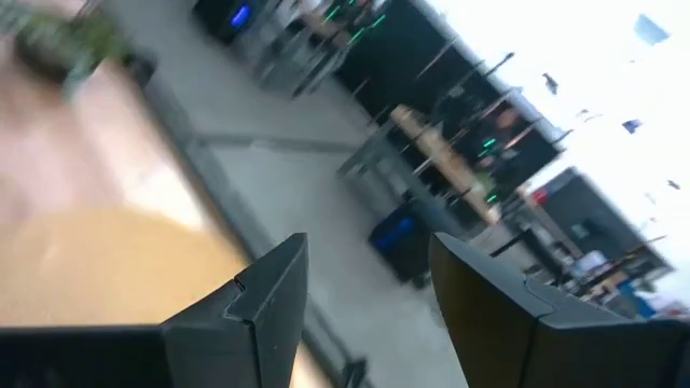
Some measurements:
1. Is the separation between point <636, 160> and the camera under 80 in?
no
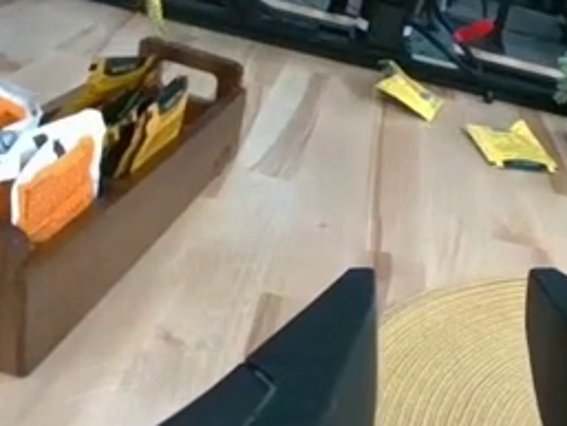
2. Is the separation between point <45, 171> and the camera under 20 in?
yes
